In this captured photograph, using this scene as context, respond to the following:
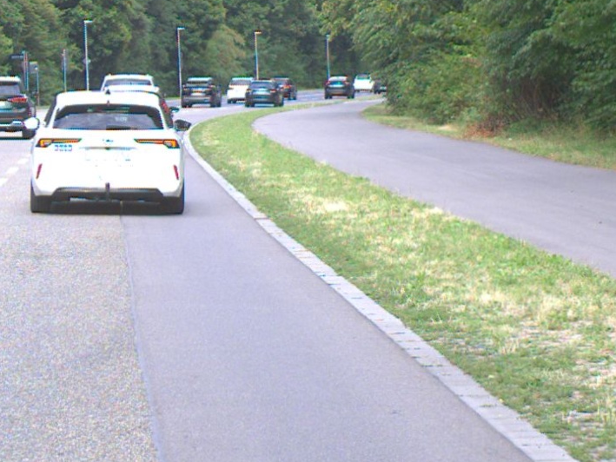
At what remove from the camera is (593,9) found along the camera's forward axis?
165 ft

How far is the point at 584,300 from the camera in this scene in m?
19.8

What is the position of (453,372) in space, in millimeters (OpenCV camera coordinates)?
(779, 750, 16117)

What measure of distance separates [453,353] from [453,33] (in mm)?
60456

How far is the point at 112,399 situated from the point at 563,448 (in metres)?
2.47

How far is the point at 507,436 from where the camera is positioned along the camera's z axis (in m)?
13.2

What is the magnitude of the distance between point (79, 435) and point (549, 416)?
2.32 m

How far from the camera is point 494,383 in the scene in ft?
50.6

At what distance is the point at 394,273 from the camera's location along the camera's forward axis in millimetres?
23544

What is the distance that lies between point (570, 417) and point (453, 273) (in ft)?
31.4

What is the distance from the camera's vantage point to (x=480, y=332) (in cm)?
1811

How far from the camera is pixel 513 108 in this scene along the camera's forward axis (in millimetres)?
65537

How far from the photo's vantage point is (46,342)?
1716 centimetres

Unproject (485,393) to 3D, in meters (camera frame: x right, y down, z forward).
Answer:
(0.88, 0.81, 15.02)

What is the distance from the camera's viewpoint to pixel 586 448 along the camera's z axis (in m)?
12.8

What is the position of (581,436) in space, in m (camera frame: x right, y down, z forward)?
(1.19, 0.89, 13.11)
